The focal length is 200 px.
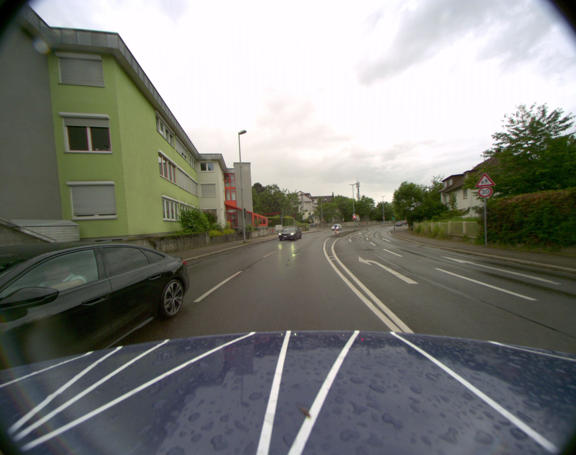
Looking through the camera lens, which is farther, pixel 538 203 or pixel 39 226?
pixel 538 203

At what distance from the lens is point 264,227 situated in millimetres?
31684

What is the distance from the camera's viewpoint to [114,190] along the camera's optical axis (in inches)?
392

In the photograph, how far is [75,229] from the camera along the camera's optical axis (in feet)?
30.2

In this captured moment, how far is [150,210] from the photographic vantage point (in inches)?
501

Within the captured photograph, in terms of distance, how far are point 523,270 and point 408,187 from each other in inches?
1146

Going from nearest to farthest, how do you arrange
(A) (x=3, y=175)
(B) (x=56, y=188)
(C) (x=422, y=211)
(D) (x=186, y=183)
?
(A) (x=3, y=175) < (B) (x=56, y=188) < (D) (x=186, y=183) < (C) (x=422, y=211)

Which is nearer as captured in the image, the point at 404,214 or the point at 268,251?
the point at 268,251

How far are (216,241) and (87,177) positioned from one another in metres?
9.80

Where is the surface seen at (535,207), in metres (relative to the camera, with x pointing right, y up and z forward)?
(10.75, 0.98, 8.82)

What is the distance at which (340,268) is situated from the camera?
8032mm

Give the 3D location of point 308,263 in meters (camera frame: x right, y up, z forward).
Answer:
(0.90, -1.54, 9.25)

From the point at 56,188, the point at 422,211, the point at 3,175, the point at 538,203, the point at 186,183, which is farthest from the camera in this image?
the point at 422,211

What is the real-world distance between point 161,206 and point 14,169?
6.73m

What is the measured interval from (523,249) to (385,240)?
11.5 m

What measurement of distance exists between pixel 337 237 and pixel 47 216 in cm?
2491

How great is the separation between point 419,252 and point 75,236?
58.1ft

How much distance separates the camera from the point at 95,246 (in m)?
9.35

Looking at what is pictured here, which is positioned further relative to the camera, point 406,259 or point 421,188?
point 421,188

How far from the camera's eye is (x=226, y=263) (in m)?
9.74

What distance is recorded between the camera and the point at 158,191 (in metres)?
14.1

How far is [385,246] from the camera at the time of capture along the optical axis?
15.8m

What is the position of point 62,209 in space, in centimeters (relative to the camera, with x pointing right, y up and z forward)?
(-1070, 95, 956)
